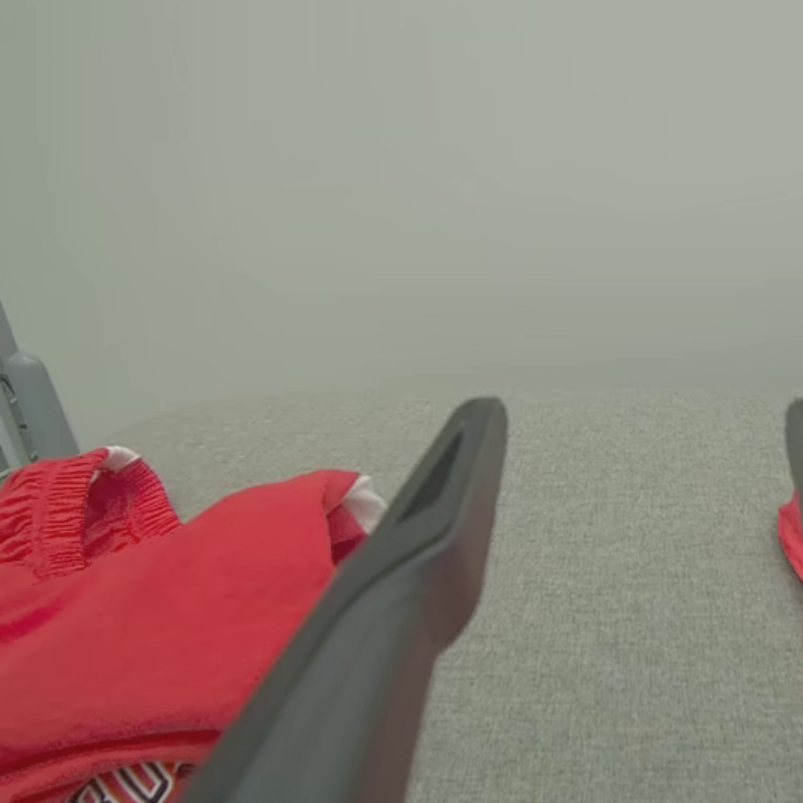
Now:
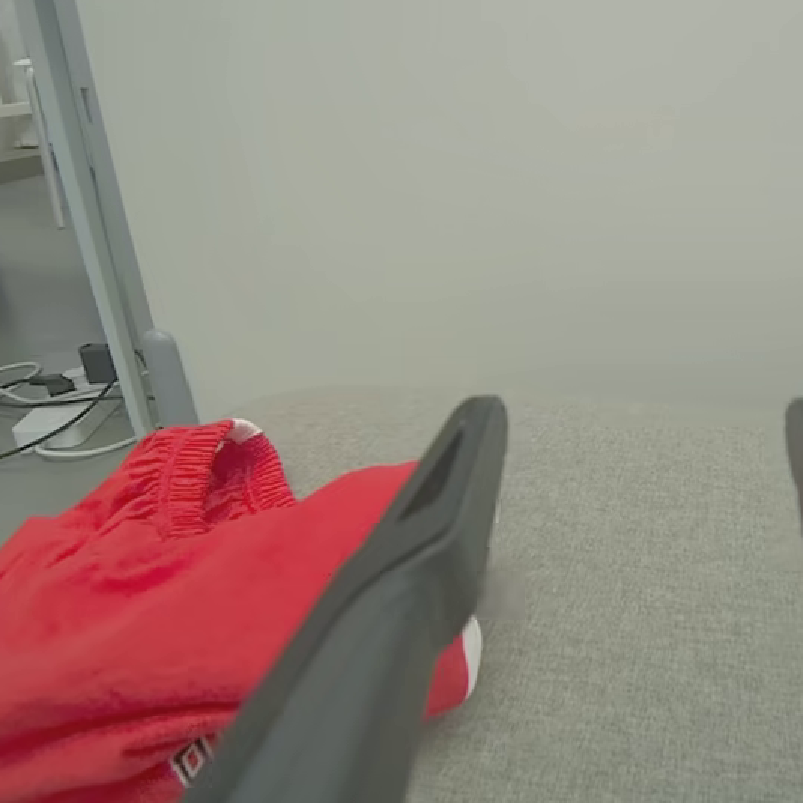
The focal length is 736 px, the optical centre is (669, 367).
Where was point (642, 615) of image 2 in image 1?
[544, 604]
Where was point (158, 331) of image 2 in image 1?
[24, 355]
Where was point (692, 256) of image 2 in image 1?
[584, 240]
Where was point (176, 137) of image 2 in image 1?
[22, 146]
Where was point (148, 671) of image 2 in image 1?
[30, 717]
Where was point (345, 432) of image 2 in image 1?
[231, 449]
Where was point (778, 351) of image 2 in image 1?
[676, 329]
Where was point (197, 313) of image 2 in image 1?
[64, 333]
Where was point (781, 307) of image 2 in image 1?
[676, 286]
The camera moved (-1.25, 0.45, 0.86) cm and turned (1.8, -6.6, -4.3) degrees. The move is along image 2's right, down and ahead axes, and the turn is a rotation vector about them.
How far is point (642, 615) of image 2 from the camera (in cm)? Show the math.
Same point in image 1: (544, 604)
Lens distortion: small
With the camera's turn undone = (544, 604) rotated by (-1.8, 6.6, 4.3) degrees = (611, 619)
Disparity in x = 611 - 642 = -31 px
Pixels from centre = 611 - 669 = -58 px
Depth = (focal length · move right - pixels from centre · move ahead) / disparity = (736 · (-1.25) - (-58) · 0.86) / (-31) = (-920 - (-49.88)) / (-31) = -870.12 / (-31) = 28.1 cm
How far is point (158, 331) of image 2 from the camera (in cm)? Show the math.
Same point in image 1: (24, 355)
Lens distortion: too large to triangulate
Depth by eye ≈ 84.9 cm
